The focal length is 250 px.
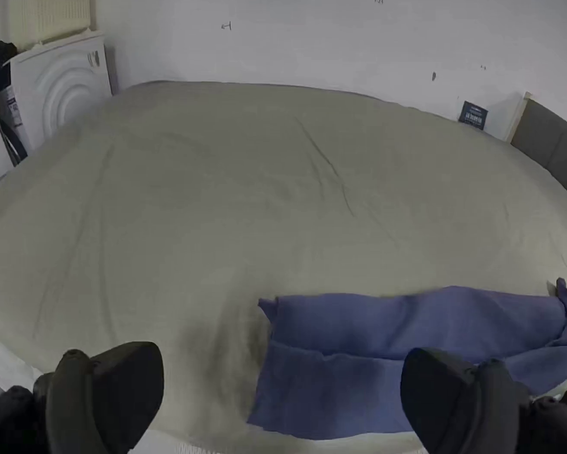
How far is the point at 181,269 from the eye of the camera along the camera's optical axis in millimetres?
248

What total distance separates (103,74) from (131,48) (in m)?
0.20

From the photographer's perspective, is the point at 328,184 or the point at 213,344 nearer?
the point at 213,344

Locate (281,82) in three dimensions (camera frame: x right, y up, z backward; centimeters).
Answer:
(-1.0, 66.0, -99.9)

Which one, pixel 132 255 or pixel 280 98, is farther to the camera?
pixel 280 98

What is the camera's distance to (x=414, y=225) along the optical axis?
1.062 ft

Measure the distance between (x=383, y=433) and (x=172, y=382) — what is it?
7.35 inches

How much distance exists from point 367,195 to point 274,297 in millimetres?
225

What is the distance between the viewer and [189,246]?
0.27 metres

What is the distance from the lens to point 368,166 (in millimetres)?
429

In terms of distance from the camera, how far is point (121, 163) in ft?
1.29

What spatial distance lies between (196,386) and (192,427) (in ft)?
0.12

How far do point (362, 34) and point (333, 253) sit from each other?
1.06m

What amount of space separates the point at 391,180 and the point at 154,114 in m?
0.63

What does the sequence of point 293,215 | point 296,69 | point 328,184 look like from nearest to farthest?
point 293,215 < point 328,184 < point 296,69

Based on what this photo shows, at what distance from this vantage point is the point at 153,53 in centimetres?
89.1

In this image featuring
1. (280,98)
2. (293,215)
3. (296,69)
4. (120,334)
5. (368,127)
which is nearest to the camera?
(120,334)

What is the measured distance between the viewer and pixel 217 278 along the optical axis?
245mm

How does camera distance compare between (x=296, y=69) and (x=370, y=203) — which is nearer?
(x=370, y=203)

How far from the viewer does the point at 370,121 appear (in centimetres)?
65.9

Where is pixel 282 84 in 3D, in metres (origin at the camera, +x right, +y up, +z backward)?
(-0.004, 0.626, -0.967)

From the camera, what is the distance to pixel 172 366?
0.18 m

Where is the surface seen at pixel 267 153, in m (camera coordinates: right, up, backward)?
(-0.029, 0.134, -0.430)
